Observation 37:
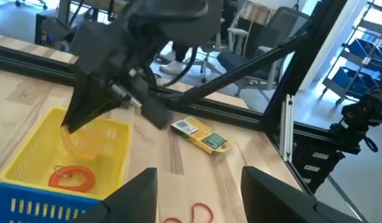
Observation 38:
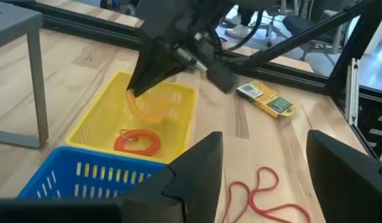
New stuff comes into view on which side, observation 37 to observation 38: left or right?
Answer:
left
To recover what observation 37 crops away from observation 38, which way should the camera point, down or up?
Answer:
down
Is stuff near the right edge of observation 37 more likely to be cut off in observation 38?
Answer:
yes
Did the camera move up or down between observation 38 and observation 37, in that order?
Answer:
up
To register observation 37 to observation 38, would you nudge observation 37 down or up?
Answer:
up
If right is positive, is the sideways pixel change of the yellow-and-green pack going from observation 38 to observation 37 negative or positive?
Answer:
negative
